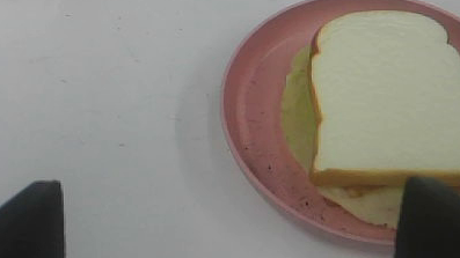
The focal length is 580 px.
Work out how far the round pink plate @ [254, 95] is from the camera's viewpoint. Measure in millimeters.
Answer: ~428 millimeters.
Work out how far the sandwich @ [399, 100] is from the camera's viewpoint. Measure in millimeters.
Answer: ~373 millimeters.
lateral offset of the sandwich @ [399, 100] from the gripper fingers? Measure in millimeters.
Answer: Right: 113 millimeters.
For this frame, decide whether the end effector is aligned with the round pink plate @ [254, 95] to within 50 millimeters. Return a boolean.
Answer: False
